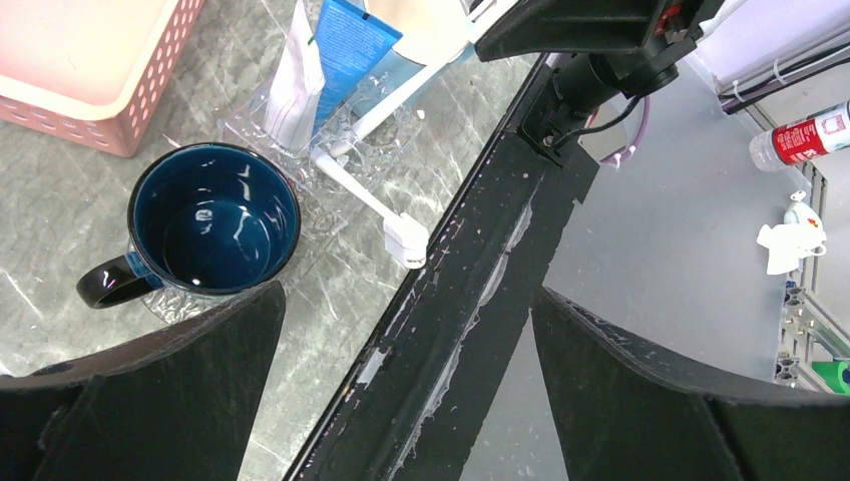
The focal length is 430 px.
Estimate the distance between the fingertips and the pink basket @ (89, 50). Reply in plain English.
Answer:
Measured at the fingertips, my distance to the pink basket @ (89, 50) is 326 millimeters.
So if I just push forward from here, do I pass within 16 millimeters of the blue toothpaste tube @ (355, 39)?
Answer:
no
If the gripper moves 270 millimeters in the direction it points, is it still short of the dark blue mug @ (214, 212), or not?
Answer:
no
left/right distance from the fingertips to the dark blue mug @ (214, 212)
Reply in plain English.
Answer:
Relative to the jaws, the side-to-side position of the dark blue mug @ (214, 212) is 143 millimeters left.
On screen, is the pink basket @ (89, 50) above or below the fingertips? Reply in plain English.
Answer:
In the photo, the pink basket @ (89, 50) is above the fingertips.
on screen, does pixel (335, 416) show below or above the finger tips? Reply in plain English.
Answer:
In the picture, pixel (335, 416) is below the finger tips.
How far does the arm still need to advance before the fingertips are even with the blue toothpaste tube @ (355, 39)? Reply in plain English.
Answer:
Moving straight along its axis, the tool tip reaches the level of the blue toothpaste tube @ (355, 39) after 168 millimeters.
